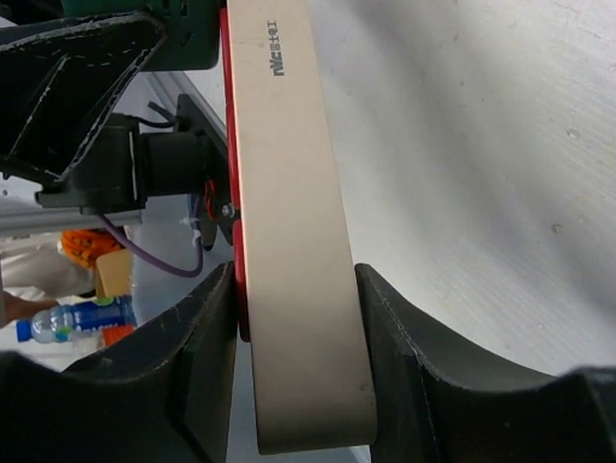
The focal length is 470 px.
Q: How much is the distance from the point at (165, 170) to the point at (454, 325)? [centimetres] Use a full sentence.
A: The point at (165, 170) and the point at (454, 325) sit about 30.7 centimeters from each other.
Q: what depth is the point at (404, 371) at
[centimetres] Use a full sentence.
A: Measured from the camera, the point at (404, 371) is 7.5 centimeters away.
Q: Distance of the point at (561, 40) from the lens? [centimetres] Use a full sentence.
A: By my estimate, the point at (561, 40) is 16.9 centimeters from the camera.
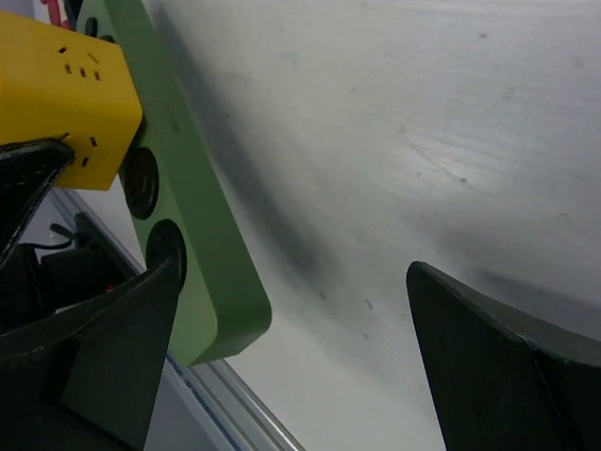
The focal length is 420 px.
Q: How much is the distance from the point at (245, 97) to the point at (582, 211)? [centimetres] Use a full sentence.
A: The point at (245, 97) and the point at (582, 211) sit about 17.8 centimeters from each other.
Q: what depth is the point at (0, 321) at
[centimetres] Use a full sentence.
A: Measured from the camera, the point at (0, 321) is 39.1 centimeters away.
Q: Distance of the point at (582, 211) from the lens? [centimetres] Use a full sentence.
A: By my estimate, the point at (582, 211) is 12.5 centimeters from the camera.
